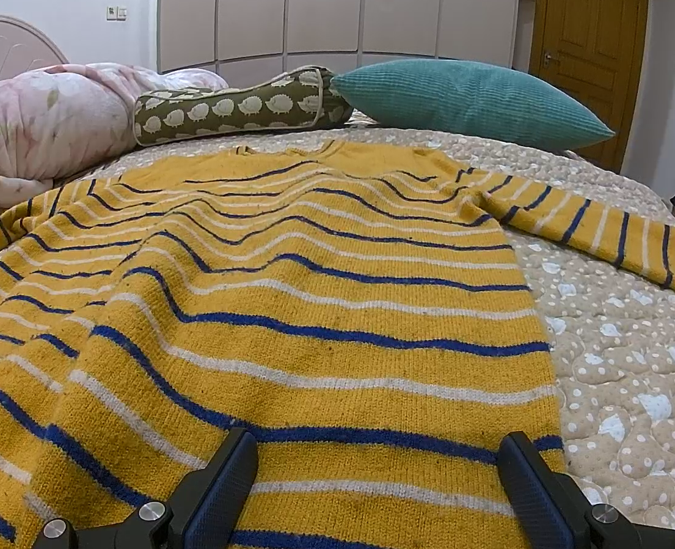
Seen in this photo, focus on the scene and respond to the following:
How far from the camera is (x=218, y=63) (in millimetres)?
1975

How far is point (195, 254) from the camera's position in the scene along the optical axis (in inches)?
7.50

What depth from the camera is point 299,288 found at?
163mm

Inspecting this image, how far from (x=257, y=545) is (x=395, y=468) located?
0.149 feet

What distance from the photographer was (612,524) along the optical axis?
50mm

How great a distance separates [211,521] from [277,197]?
0.250 metres

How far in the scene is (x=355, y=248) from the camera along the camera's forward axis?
7.91 inches

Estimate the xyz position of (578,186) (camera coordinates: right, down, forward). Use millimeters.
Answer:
(290, -121, 384)

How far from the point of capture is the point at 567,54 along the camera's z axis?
2.109 meters

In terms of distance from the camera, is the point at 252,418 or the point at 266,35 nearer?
the point at 252,418

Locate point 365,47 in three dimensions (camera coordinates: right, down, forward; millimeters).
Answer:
(121, -1310, 1865)

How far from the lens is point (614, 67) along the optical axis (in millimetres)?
2059

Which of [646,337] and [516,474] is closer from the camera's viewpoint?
[516,474]

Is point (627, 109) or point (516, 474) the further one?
point (627, 109)

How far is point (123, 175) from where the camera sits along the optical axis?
428 millimetres

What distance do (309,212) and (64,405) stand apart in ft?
0.552

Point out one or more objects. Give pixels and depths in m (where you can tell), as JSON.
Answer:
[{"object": "teal pillow", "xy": [470, 104], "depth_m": 0.489}, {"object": "wooden door", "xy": [586, 18]}, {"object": "rolled pink floral duvet", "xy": [0, 159]}, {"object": "hedgehog-print bolster", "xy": [232, 110], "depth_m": 0.592}]

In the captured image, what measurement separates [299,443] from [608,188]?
1.584ft
